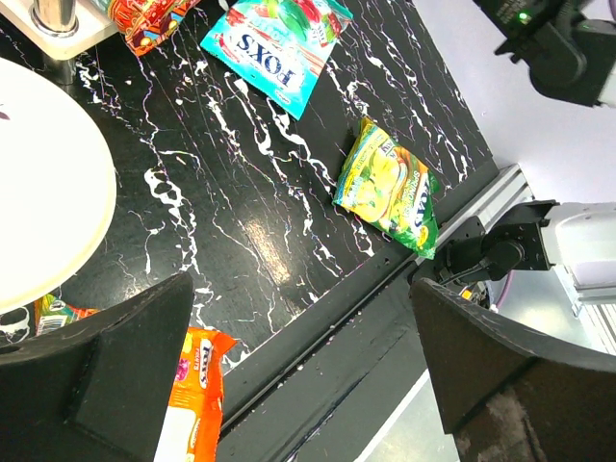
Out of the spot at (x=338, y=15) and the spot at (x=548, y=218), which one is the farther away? The spot at (x=338, y=15).
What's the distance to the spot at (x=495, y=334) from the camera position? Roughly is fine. 3 inches.
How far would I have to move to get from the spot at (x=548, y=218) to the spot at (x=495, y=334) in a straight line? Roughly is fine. 16 inches.
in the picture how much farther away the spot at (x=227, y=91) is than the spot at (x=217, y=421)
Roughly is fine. 5 inches.
